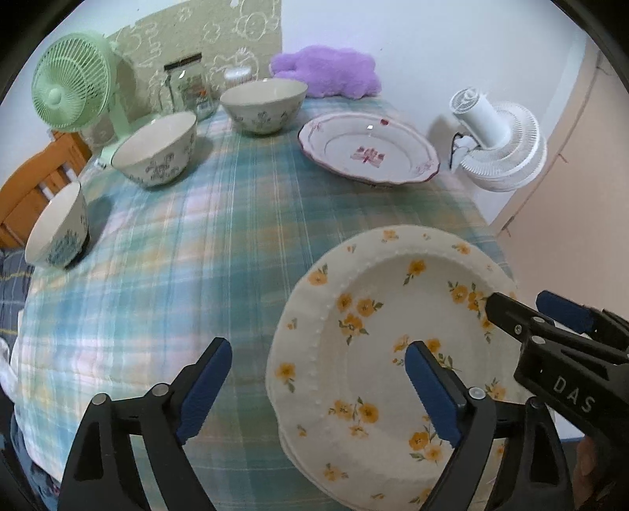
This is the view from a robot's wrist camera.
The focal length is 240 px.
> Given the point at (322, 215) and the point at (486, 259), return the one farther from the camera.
the point at (322, 215)
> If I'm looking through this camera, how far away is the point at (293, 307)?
5.9 inches
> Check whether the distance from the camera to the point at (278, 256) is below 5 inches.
no
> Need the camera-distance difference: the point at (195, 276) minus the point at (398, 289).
1.0 inches
